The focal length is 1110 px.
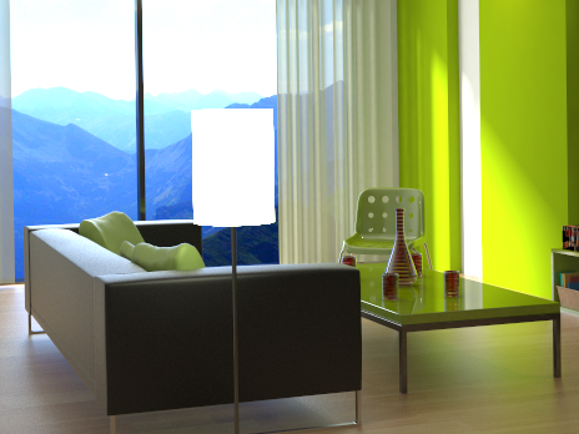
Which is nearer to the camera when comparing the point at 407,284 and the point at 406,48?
the point at 407,284

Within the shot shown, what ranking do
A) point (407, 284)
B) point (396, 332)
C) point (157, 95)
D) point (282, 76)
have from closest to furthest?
point (407, 284), point (396, 332), point (282, 76), point (157, 95)

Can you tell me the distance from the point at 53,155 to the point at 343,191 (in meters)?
6.52

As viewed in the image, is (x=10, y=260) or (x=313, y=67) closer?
(x=10, y=260)

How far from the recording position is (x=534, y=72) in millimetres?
7447

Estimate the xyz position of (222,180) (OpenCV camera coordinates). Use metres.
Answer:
(-0.23, -0.13, 3.74)

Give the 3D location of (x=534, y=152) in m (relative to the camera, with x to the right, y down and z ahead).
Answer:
(1.66, -0.44, 7.51)

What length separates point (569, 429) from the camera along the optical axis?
4.33m

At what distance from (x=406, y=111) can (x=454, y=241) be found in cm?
127

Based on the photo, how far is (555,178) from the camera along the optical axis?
287 inches

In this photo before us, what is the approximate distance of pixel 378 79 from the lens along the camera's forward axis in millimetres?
9226

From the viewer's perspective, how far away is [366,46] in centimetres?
920

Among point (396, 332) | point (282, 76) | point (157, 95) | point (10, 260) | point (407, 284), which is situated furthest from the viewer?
point (157, 95)

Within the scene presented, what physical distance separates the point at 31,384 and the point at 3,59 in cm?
370

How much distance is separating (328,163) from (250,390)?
506cm

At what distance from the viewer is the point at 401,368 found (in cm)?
492

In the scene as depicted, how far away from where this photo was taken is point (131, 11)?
14.8m

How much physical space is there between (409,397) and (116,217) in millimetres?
2183

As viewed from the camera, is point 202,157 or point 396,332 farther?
point 396,332

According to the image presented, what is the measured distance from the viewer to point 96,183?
48.6 feet

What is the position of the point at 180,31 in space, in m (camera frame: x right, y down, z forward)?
(-1.49, -2.52, 14.90)

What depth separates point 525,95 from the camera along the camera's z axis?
756 cm

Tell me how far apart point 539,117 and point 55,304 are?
3.69 meters
